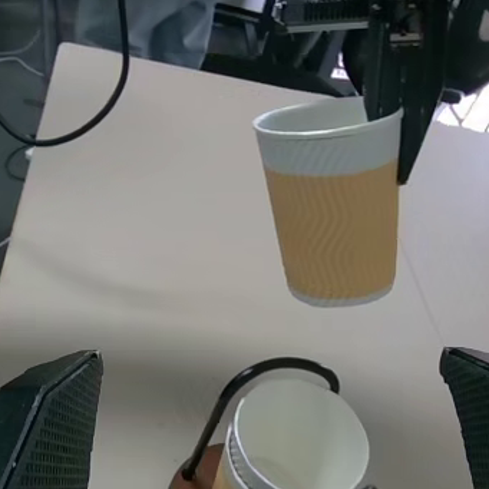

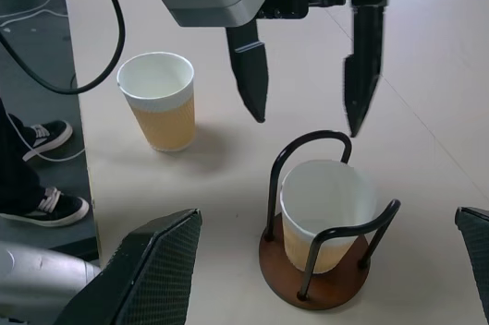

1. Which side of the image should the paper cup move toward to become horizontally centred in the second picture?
Right.
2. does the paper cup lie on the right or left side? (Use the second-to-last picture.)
Right.
